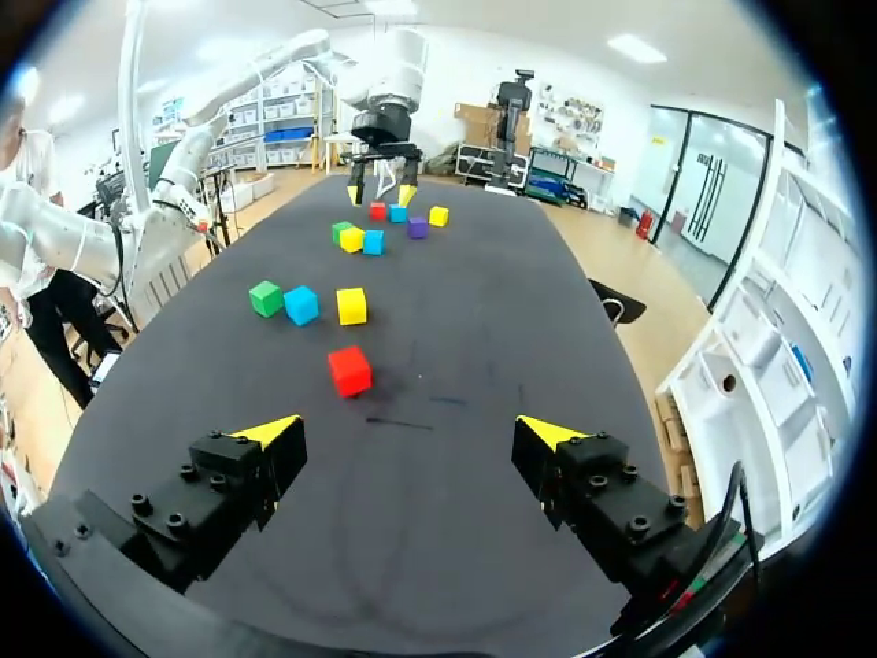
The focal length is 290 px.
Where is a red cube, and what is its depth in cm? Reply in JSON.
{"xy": [348, 366], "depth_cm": 24.7}
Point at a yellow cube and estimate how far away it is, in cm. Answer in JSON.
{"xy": [351, 298], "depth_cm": 32.0}
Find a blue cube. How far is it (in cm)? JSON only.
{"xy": [303, 307], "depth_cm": 30.9}
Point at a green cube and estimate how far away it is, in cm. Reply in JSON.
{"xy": [266, 298], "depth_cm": 30.9}
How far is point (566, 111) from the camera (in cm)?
321.2
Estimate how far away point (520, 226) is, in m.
0.62
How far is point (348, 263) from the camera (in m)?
0.43
